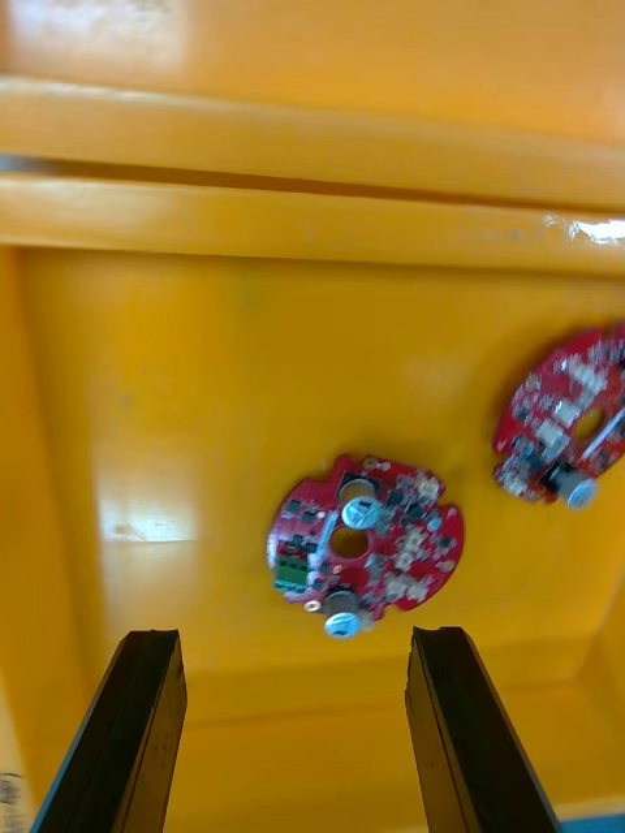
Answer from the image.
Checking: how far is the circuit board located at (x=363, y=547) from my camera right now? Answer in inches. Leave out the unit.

9.7

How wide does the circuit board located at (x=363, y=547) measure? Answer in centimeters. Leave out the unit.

9.1

